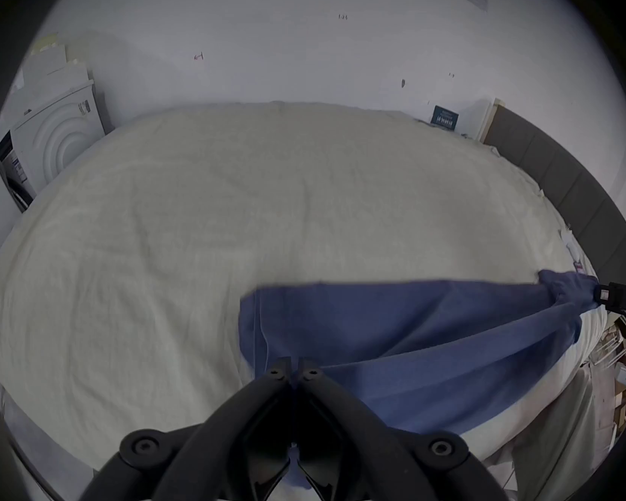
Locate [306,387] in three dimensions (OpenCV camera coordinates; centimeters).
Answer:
(-0.2, 5.6, 7.6)

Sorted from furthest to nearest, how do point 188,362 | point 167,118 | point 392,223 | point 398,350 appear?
point 167,118 → point 392,223 → point 398,350 → point 188,362

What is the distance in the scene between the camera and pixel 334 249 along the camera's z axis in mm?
245

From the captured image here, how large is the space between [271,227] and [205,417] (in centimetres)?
21.2

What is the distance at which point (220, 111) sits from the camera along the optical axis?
0.637 m

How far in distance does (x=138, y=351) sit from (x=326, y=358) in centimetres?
17.4

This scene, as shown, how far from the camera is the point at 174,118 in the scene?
1.965 ft

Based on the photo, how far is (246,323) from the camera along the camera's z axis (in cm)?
17.1

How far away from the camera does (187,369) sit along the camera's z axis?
13.8 cm

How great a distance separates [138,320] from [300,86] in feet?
3.567

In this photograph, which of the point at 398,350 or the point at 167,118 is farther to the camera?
the point at 167,118

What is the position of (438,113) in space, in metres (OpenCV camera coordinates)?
(0.714, -0.773, 0.920)

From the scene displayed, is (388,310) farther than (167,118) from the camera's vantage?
No

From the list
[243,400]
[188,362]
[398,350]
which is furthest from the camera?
[398,350]

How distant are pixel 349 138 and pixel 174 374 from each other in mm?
560

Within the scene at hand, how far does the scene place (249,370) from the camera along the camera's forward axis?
0.148 m

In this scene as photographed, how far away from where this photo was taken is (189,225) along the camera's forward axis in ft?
0.796

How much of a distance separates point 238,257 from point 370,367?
0.167 m

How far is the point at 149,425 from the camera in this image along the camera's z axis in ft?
0.319

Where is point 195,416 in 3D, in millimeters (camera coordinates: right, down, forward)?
(-90, 129, 114)

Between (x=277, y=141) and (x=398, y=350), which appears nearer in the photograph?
(x=398, y=350)

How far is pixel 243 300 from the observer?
0.618 feet

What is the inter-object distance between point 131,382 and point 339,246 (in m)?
0.262
